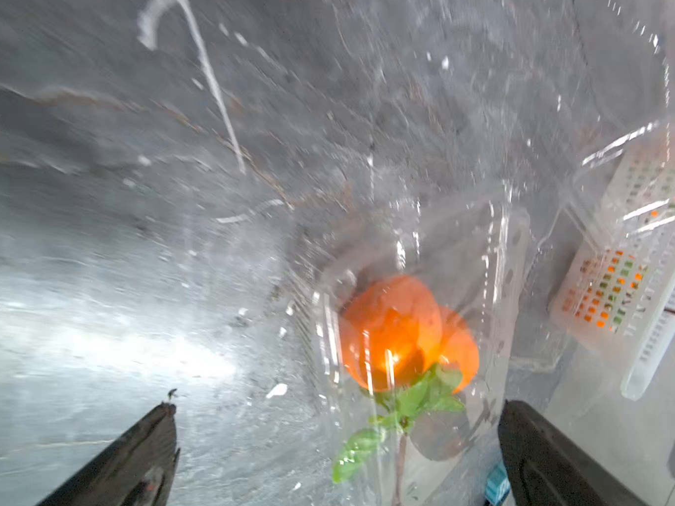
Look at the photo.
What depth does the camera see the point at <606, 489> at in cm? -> 6 centimeters.
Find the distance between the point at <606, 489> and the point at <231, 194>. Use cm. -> 15 centimeters.
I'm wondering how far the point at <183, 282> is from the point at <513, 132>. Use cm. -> 27 centimeters.
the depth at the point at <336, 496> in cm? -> 28 centimeters.
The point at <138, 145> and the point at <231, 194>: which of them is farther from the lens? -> The point at <231, 194>.
